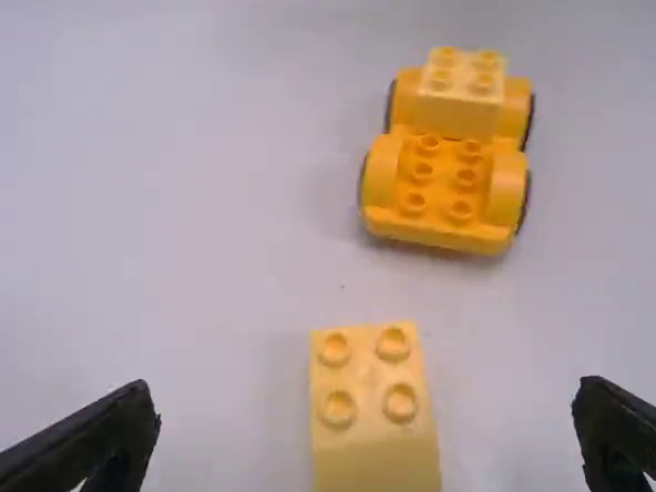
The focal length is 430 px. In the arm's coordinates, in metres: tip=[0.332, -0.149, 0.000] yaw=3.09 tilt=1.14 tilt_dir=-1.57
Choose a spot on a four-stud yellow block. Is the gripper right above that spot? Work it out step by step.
Four-stud yellow block: at (375, 441)
Spot straight below the gripper: (373, 427)
Offset right in the image ≈ 0.000 m
Offset up in the image ≈ -0.003 m
Image right, in the arm's axes = (cos(yaw), sin(yaw)) = (cos(3.09), sin(3.09)) = (-0.999, 0.052)
Image up, in the arm's axes = (-sin(yaw), cos(yaw)) = (-0.052, -0.999)
Move = offset right × image right + offset up × image up = 0.000 × (-0.999, 0.052) + (-0.003) × (-0.052, -0.999) = (0.000, 0.003) m
Target = tip + move = (0.332, -0.149) + (0.000, 0.003) = (0.332, -0.146) m
Distance to move = √(0.000² + 0.003²) = 0.003 m
Lined up (within 0.02 m)? 0.003 < 0.02, so yes
